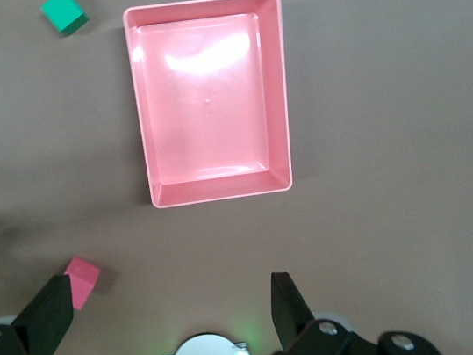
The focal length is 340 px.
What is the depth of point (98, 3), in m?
0.593
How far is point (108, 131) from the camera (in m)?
0.639
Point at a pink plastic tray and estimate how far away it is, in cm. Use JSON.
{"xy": [206, 56], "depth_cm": 62.4}
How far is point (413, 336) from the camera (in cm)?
9.7
